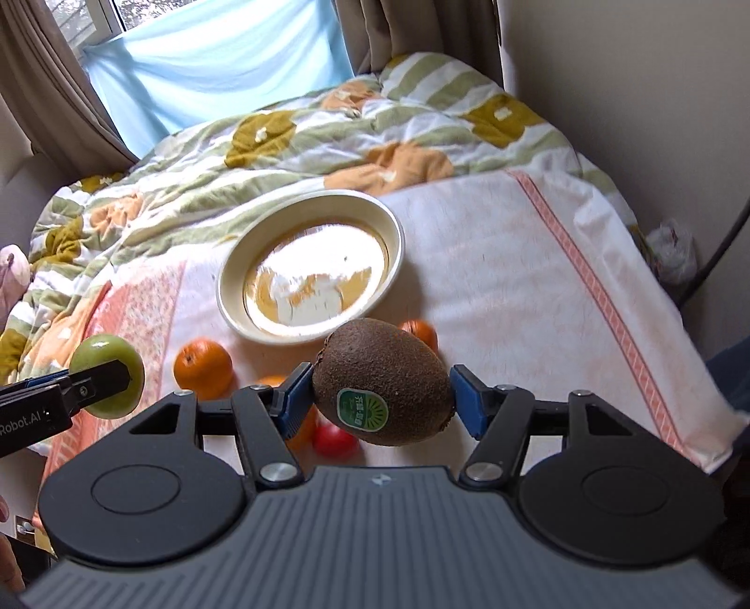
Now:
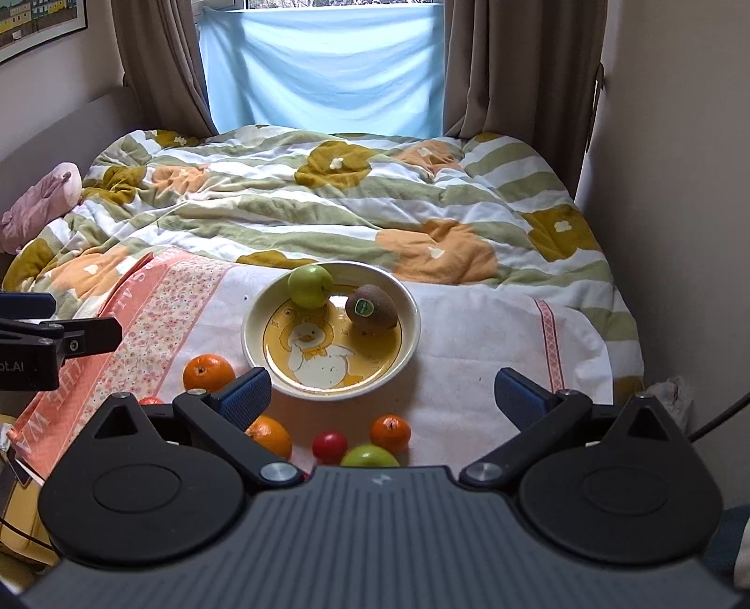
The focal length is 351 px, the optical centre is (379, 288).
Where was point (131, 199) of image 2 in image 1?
[79, 252]
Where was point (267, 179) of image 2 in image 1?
[200, 177]
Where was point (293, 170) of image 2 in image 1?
[222, 158]
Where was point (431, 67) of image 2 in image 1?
[321, 17]
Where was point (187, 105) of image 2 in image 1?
[100, 145]
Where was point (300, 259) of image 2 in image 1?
hidden
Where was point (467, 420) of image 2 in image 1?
[489, 301]
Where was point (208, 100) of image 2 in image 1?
[118, 132]
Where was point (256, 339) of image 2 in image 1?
[237, 308]
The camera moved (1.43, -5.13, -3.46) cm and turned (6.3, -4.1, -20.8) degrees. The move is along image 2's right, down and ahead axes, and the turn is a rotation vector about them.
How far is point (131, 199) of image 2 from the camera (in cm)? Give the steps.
Match in image 1: (79, 252)
Lens distortion: too large to triangulate
Depth: about 95.6 cm
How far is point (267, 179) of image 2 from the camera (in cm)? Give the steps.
Match in image 1: (200, 177)
Lens distortion: too large to triangulate
Depth: about 103.0 cm
